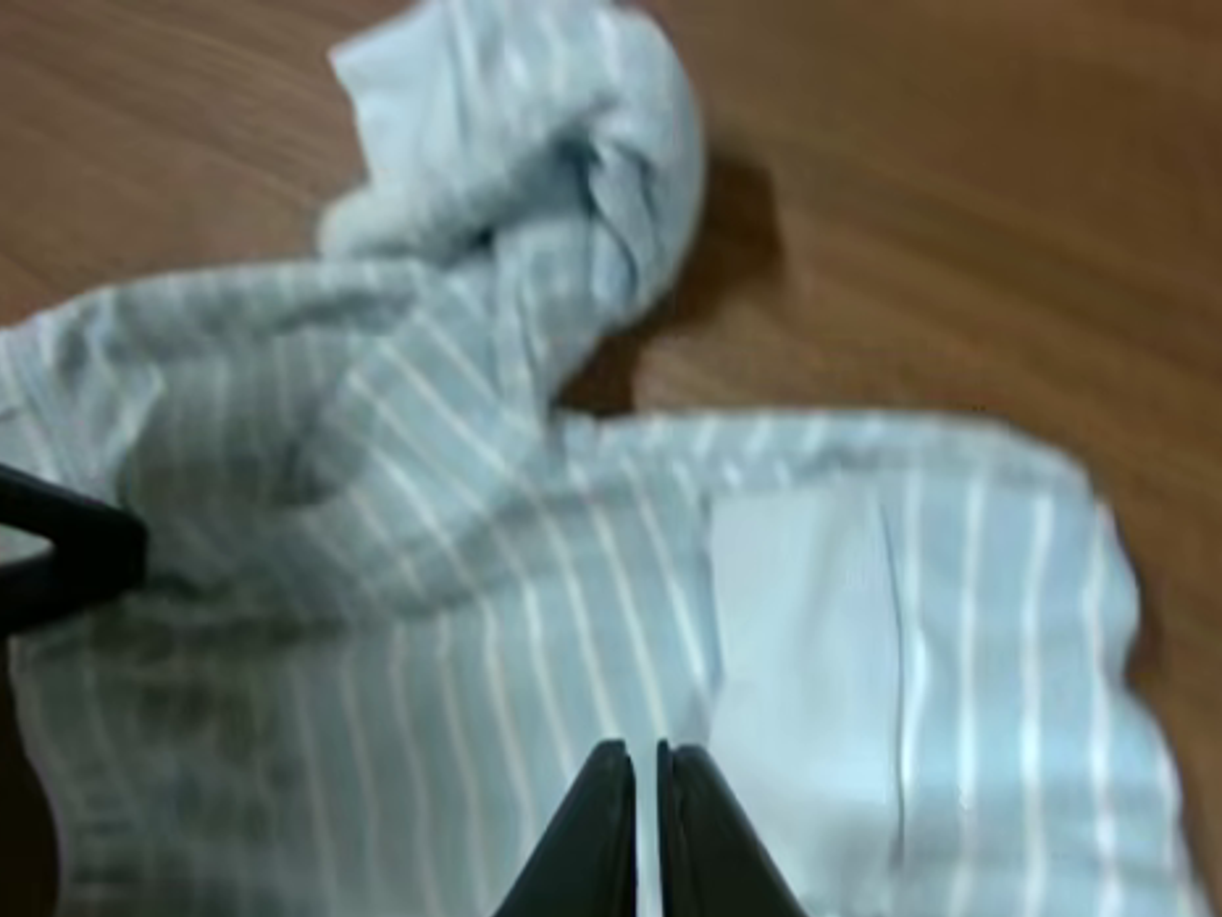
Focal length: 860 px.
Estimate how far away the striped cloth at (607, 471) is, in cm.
18.8
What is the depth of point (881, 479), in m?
0.161
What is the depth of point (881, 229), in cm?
17.5
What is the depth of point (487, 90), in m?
0.185
